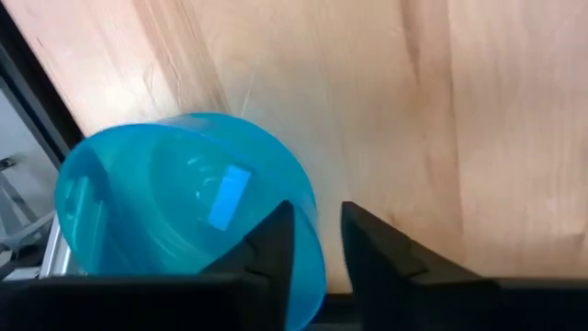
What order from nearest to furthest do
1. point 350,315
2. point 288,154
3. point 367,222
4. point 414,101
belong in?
point 367,222
point 414,101
point 288,154
point 350,315

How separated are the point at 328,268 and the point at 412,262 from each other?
4.73 inches

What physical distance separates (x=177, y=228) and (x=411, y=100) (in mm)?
135

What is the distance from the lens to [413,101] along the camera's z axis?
0.12 meters

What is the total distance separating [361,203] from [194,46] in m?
0.11

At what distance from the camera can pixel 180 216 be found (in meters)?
0.17

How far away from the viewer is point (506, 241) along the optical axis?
14.2 centimetres

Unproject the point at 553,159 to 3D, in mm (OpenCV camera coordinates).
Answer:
(106, -2, 120)

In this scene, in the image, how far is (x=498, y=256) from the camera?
0.15 m

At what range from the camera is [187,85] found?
0.457ft

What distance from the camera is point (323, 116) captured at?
0.13m

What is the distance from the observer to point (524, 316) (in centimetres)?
3.5

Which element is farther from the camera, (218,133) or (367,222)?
(218,133)

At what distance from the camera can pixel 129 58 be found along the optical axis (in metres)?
0.14

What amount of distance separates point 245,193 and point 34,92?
12.4cm

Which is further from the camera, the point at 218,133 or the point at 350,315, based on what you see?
the point at 350,315

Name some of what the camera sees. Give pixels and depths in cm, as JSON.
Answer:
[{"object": "teal bowl", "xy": [185, 216], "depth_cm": 16.6}]

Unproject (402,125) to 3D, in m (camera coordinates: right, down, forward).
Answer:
(0.047, -0.017, 0.126)
